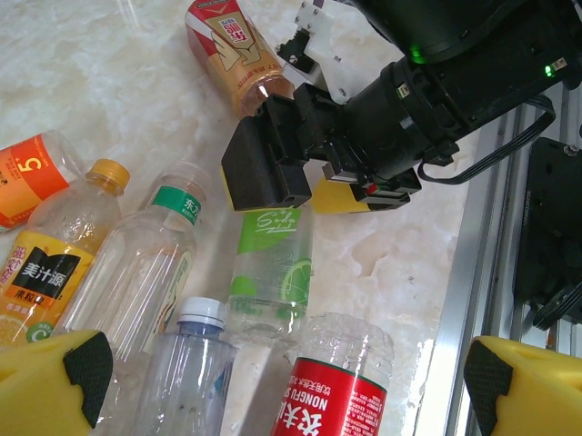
Tell me which of the lime-labelled bottle located at (271, 272) and pixel (35, 70) sits nearer to the lens.
Answer: lime-labelled bottle located at (271, 272)
Estimate the distance from the camera to pixel (439, 227). In cm, please. Number only.
Answer: 33.6
Depth order question: does pixel (121, 146) come after pixel (25, 340) going away from the camera?
Answer: Yes
closer to camera: pixel (402, 131) or pixel (456, 351)?
Answer: pixel (402, 131)
Camera-to-pixel (418, 16) range, in cm? Number only.
Answer: 13.9
